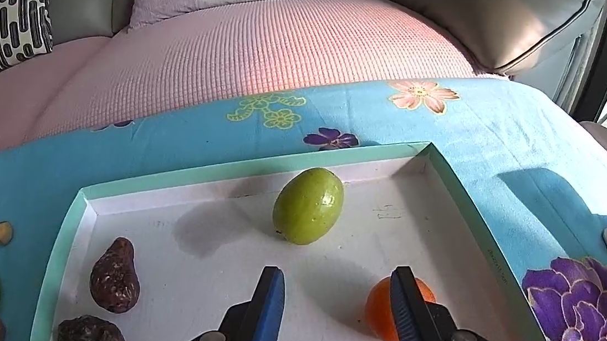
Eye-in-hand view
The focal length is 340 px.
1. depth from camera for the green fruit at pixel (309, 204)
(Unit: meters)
0.206
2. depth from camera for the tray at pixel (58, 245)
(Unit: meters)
0.182
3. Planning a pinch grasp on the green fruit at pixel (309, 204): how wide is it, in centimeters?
5.2
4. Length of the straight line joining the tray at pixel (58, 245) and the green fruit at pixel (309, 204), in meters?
0.186
